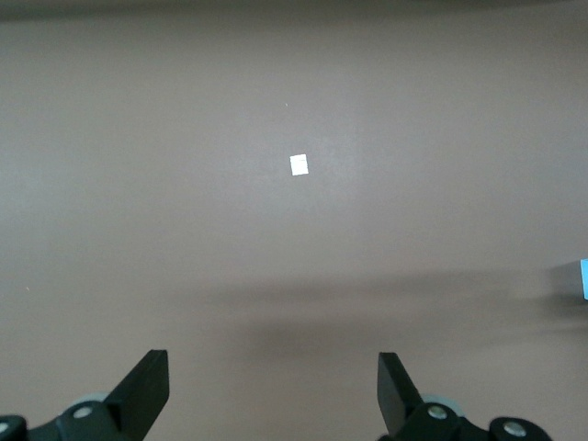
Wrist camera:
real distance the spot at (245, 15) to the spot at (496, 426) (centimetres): 59
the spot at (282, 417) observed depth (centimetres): 57
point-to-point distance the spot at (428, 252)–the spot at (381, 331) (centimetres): 14
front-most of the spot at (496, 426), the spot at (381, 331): spot at (496, 426)
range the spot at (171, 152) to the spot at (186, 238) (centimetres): 14
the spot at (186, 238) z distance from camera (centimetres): 56
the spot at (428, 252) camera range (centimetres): 55
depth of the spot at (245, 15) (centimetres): 54
